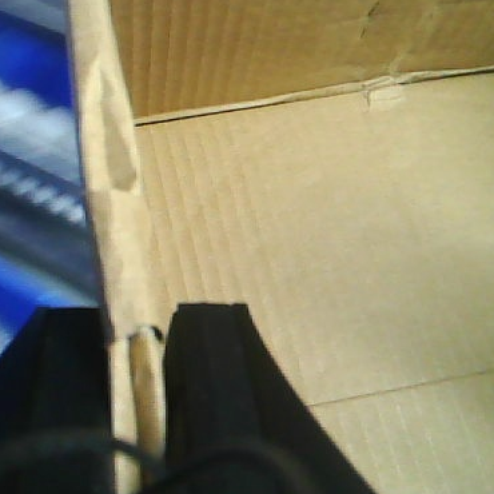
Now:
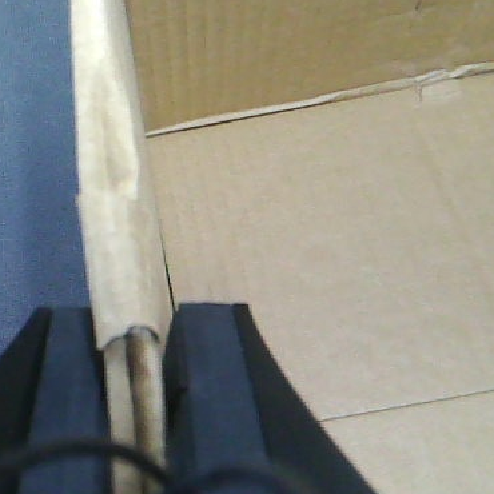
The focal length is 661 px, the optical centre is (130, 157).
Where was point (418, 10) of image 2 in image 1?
[376, 19]
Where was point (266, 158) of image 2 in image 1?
[226, 159]
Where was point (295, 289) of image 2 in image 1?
[255, 289]
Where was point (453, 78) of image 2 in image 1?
[398, 83]
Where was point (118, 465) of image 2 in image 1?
on the gripper
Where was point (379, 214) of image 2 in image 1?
[334, 215]
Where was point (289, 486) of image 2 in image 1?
on the gripper
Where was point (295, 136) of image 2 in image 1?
[254, 138]
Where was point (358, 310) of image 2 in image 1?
[315, 310]
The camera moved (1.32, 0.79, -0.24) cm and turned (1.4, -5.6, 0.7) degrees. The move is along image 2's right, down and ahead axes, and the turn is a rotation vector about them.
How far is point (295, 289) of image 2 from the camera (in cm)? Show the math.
Match in image 1: (255, 289)
Lens distortion: small
With the camera's turn undone = (255, 289) rotated by (-1.4, 5.6, -0.7) degrees = (326, 307)
Disparity in x = 326 - 295 = 31 px
Pixels from centre = 326 - 130 = 196 px
Depth = (focal length * move right - pixels from centre * move ahead) / disparity = (661 * 1.32 - 196 * (-0.24)) / 31 = (872.52 - (-47.04)) / 31 = 919.56 / 31 = 29.7 cm
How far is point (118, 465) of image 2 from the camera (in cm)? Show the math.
Match in image 1: it moves with the camera, so can't triangulate
Estimated depth ≈ 7.5 cm
